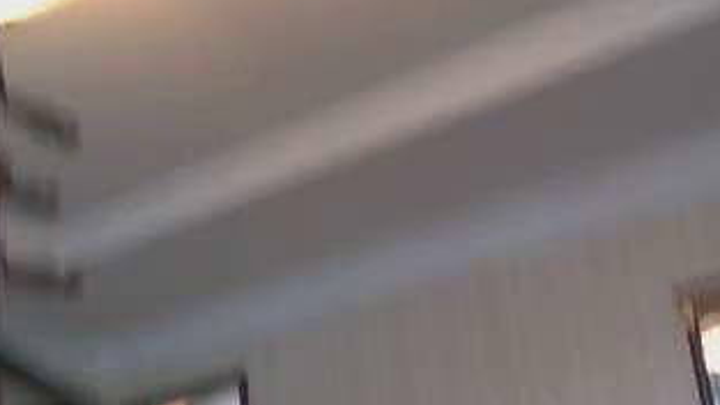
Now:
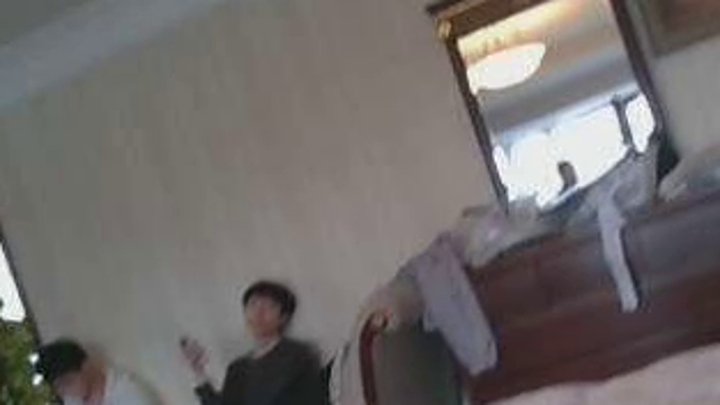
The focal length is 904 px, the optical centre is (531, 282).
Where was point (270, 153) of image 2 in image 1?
[500, 401]
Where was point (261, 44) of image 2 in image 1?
[511, 300]
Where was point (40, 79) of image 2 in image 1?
[314, 300]
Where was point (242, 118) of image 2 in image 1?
[481, 364]
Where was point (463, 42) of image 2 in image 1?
[703, 321]
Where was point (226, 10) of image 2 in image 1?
[487, 265]
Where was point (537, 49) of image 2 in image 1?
out of view
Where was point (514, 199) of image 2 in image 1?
out of view
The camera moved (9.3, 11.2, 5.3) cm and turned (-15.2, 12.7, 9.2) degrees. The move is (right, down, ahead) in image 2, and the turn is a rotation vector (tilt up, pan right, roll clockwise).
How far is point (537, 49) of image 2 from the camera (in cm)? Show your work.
In image 1: out of view, so can't triangulate
Estimated depth ≈ 345.0 cm
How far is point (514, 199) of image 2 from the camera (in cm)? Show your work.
In image 1: out of view, so can't triangulate
Estimated depth ≈ 352.6 cm
